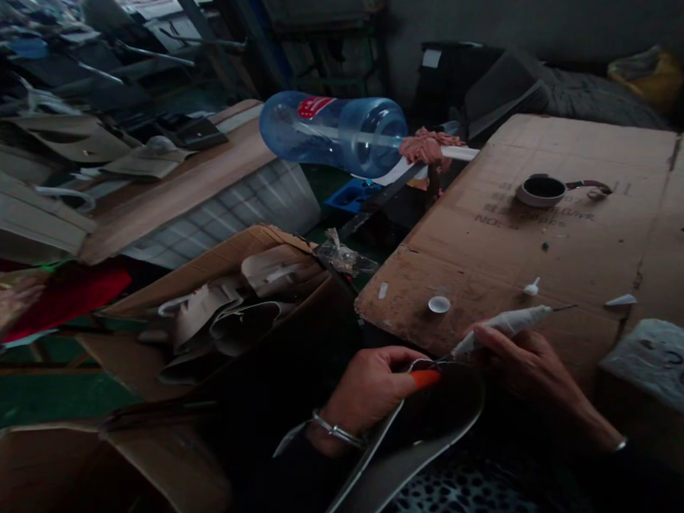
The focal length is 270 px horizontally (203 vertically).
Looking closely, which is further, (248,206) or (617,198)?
(248,206)

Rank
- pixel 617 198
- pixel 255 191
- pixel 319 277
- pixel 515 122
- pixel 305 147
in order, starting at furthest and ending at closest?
pixel 255 191 > pixel 319 277 > pixel 305 147 > pixel 515 122 > pixel 617 198

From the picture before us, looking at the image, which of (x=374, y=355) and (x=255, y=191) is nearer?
(x=374, y=355)

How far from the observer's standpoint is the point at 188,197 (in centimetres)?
90.5

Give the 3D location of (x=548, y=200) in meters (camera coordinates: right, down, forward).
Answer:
(0.360, -0.129, 0.417)

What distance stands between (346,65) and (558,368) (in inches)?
78.38

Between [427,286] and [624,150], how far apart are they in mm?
545

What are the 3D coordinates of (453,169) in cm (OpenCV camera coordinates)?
(31.0, -32.0, 70.0)

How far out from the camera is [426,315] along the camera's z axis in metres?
0.389

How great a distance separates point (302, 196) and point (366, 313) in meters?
0.965

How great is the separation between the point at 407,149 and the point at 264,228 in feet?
2.106

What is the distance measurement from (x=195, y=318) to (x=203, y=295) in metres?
0.097

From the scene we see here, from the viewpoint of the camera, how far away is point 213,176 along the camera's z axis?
96.0 centimetres

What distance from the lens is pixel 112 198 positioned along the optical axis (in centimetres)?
106.3

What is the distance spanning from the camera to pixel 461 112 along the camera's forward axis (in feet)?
3.070

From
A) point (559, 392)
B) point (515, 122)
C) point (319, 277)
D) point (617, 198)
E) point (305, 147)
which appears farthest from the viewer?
point (319, 277)

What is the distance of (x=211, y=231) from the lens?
103.6 centimetres

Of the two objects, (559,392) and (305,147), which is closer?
(559,392)

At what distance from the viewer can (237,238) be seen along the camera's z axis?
1052mm

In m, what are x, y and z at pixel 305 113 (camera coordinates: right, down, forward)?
(-0.089, -0.484, 0.693)

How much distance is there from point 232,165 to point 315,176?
0.872 meters

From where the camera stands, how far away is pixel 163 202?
92.0 cm

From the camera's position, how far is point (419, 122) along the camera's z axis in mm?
1511
